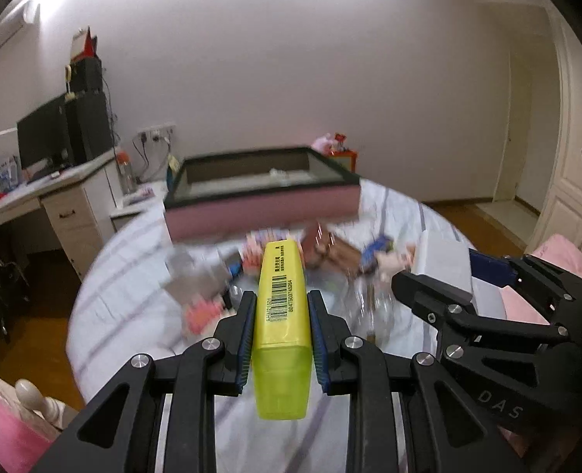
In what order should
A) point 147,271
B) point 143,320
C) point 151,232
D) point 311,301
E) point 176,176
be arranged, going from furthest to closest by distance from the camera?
point 176,176 > point 151,232 > point 147,271 > point 143,320 > point 311,301

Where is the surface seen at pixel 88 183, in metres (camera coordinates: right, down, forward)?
(-0.889, -0.234, 0.755)

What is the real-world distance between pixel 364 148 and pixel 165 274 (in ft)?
5.259

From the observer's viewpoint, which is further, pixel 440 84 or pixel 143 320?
pixel 440 84

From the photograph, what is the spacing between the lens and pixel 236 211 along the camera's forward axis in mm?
301

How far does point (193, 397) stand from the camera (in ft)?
0.162

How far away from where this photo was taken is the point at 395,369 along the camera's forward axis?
66mm

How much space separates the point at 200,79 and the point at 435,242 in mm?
1397

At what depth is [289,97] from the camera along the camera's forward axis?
124.0 centimetres

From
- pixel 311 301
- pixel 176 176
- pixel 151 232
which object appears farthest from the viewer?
pixel 176 176

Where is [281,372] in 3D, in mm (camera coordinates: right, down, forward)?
(-3, 52, 80)

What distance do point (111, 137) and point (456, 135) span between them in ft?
8.768

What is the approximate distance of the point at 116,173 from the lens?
3.379 ft

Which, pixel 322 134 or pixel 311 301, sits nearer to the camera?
pixel 311 301

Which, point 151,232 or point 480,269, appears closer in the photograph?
point 480,269

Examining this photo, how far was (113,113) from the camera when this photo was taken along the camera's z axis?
97.2 cm

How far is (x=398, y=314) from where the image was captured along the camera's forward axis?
19.3cm

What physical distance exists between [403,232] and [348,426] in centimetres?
26.0

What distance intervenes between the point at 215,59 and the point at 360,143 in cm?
107.9

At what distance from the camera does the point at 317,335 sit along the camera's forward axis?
8.4cm

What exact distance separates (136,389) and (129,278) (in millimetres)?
224

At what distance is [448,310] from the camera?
8.6cm

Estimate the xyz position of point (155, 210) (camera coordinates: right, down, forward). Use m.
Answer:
(-0.237, -0.045, 0.368)
